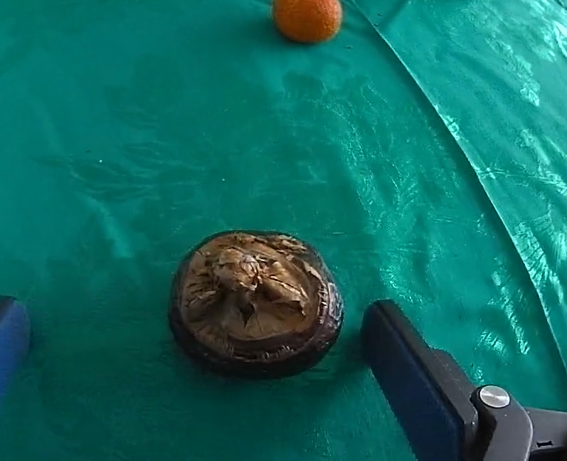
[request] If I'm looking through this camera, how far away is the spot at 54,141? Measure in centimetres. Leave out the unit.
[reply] 14.2
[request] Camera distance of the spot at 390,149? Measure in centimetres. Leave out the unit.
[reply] 16.6
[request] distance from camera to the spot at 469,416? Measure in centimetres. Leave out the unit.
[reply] 7.5
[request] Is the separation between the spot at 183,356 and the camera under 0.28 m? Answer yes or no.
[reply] Yes.
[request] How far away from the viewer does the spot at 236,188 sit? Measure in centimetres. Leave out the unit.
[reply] 14.5
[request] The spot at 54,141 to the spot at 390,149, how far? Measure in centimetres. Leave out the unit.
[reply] 12.7
